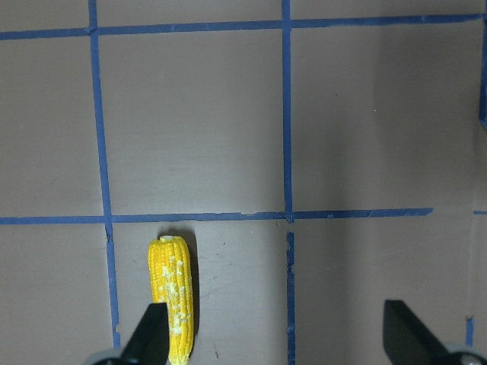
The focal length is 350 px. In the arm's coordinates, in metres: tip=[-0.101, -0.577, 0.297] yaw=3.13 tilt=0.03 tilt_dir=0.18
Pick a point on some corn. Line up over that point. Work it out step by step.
Corn: at (168, 258)
Going straight down, the gripper lands at: (262, 202)
Gap right in the image ≈ -0.111 m
Gap up in the image ≈ -0.057 m
Image right, in the arm's axes = (cos(yaw), sin(yaw)) = (cos(3.13), sin(3.13)) = (-1.000, 0.012)
Image up, in the arm's axes = (-sin(yaw), cos(yaw)) = (-0.012, -1.000)
Move = gap right * image right + gap up * image up = -0.111 * (-1.000, 0.012) + (-0.057) * (-0.012, -1.000) = (0.112, 0.056) m
New position = tip + move = (-0.101, -0.577) + (0.112, 0.056) = (0.011, -0.521) m
Length of the move = sqrt(0.112^2 + 0.056^2) = 0.125 m
Lined up already (within 0.02 m)? 0.125 >= 0.02, so no
